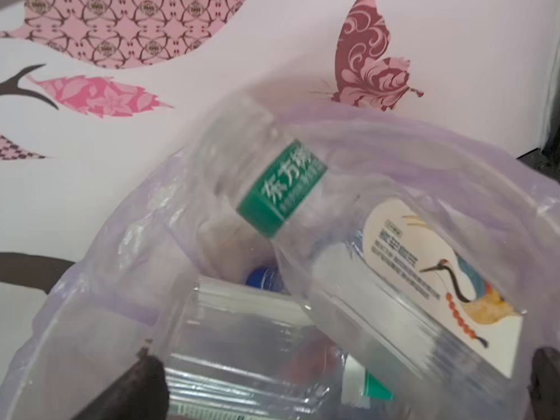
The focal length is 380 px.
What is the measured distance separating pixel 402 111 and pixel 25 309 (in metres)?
0.451

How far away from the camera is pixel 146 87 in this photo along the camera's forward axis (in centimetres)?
29.1

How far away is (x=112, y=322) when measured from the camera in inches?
9.34

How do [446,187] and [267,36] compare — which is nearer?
[446,187]

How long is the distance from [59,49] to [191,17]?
0.082 metres

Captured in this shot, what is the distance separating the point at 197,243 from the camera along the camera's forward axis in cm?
25.9

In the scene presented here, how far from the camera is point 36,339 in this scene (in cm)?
21.0

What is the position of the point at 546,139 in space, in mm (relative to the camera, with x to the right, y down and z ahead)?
(368, -88, 455)

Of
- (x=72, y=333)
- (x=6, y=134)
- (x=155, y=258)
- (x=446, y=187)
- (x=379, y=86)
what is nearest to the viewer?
(x=446, y=187)

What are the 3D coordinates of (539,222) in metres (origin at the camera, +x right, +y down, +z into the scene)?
(0.113, 0.006, 0.149)

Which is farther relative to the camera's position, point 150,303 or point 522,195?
point 150,303

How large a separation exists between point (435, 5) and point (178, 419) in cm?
35.0

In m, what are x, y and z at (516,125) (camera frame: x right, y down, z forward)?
(0.311, -0.102, 0.438)

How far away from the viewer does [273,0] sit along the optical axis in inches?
10.02

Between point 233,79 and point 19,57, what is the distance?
131mm

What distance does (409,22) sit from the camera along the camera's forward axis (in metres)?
0.292

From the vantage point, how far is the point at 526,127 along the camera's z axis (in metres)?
0.445

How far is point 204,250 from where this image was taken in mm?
267

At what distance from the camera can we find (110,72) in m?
0.276

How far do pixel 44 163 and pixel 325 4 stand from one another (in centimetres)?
24.6

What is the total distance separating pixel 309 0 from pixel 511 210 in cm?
19.5

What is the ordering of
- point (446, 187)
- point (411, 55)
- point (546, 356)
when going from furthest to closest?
point (411, 55) > point (446, 187) > point (546, 356)

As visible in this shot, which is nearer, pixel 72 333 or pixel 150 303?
pixel 72 333
